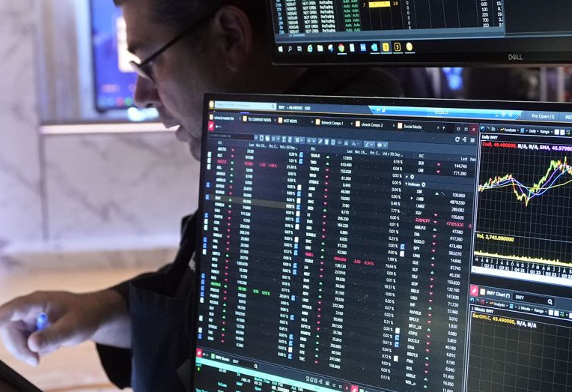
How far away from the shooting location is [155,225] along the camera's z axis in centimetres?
609

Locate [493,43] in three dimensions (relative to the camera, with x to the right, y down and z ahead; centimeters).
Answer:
(23, -17, 94)

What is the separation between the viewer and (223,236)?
0.94m

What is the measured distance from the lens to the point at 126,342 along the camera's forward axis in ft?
5.14

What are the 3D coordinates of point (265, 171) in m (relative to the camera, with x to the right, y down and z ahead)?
(-0.02, -0.03, 0.90)

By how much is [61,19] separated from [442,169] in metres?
5.72

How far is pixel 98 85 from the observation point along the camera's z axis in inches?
242

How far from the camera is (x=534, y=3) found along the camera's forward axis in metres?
0.89

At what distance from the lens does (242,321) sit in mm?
918

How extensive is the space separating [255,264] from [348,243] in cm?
12

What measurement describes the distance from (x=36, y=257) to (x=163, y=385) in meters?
4.74

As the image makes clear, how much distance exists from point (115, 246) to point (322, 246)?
5.13m

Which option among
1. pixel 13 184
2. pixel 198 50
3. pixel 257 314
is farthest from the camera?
pixel 13 184

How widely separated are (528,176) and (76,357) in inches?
141

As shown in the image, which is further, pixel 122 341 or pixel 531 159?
pixel 122 341

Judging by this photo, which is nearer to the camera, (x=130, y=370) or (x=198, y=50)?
(x=198, y=50)

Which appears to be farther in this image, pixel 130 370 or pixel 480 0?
pixel 130 370

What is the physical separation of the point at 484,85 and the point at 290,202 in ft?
2.88

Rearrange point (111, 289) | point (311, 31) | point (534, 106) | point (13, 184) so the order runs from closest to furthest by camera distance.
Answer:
point (534, 106) < point (311, 31) < point (111, 289) < point (13, 184)

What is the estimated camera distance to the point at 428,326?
0.78 m

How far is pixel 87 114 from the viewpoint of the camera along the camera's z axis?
6169 millimetres

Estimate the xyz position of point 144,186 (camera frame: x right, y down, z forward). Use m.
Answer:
(-0.98, -0.07, 6.04)

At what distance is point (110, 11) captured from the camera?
6.09 meters
